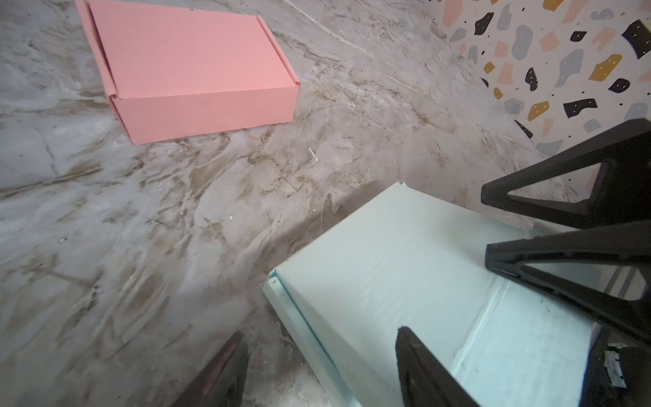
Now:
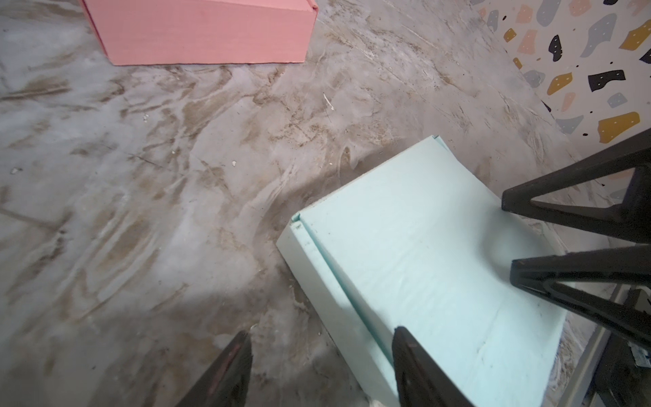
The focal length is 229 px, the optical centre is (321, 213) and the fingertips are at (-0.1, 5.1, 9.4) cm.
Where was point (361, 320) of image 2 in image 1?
[327, 355]
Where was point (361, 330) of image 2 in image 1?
[328, 363]
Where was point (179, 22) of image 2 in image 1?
[186, 110]
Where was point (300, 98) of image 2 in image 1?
[288, 153]
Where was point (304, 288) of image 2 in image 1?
[286, 326]
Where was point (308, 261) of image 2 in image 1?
[283, 309]
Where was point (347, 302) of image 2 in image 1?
[314, 341]
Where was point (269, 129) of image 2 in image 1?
[261, 184]
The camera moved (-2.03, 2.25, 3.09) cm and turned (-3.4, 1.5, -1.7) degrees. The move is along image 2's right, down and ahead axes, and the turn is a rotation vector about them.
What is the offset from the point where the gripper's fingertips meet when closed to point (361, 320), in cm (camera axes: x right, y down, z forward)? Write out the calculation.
Match in image 1: (327, 355)
Lens distortion: small
Without the rotation = (327, 355) rotated by (3.4, -1.5, 1.7) degrees = (317, 337)
Disparity in x = 317 - 361 = -44 px
Pixels from centre = 317 - 321 = -4 px
Depth = (focal length × move right - pixels from centre × move ahead) / disparity = (229 × (-2.03) - (-4) × 3.09) / (-44) = (-464.87 - (-12.36)) / (-44) = -452.51 / (-44) = 10.3 cm
Right of the camera ≈ 1.8 cm
Down from the camera ≈ 4.5 cm
Offset = (right, down, depth) - fingertips = (1.8, 4.5, 10.3) - (-0.1, 5.1, 9.4) = (1.9, -0.6, 0.9) cm
Between the fingers? maybe
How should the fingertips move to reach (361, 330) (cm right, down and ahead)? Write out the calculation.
Match in image 1: (328, 363)
Lens distortion: small
Without the rotation = (328, 363) rotated by (3.4, -1.5, 1.7) degrees = (318, 344)
Disparity in x = 318 - 361 = -43 px
Pixels from centre = 318 - 321 = -3 px
Depth = (focal length × move right - pixels from centre × move ahead) / disparity = (229 × (-2.03) - (-3) × 3.09) / (-43) = (-464.87 - (-9.27)) / (-43) = -455.6 / (-43) = 10.6 cm
Right of the camera ≈ 1.9 cm
Down from the camera ≈ 5.0 cm
Offset = (right, down, depth) - fingertips = (1.9, 5.0, 10.6) - (-0.1, 5.1, 9.4) = (2.0, -0.1, 1.2) cm
Between the fingers? maybe
